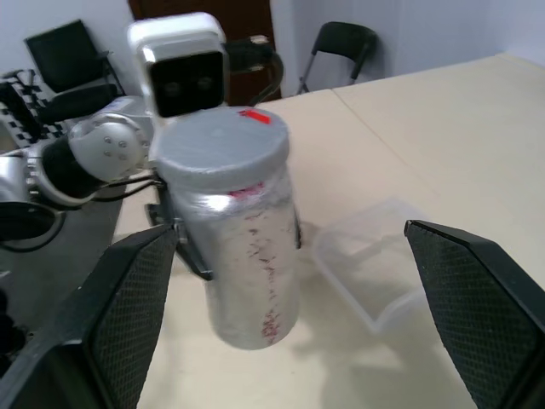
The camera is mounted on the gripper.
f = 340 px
> What's the depth of the spot at (x=105, y=162) in this frame?
Approx. 27.2 cm.
> i need the depth for the spot at (x=233, y=316)
Approx. 15.0 cm.
> Check: the box @ (x=375, y=273) nearer than 80 cm to camera?
Yes.
> what depth is the spot at (x=344, y=233) at
Approx. 37.5 cm.
> From the camera's point of view, which is nearer: the spot at (x=369, y=138) or the spot at (x=215, y=189)?
The spot at (x=215, y=189).
